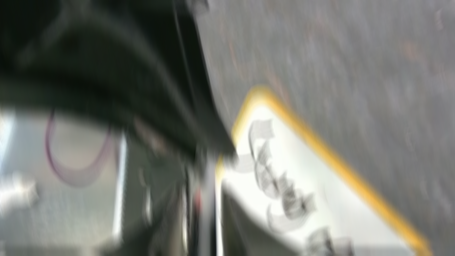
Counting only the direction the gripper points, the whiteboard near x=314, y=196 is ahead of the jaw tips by 54 mm.
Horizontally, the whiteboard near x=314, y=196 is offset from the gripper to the right.
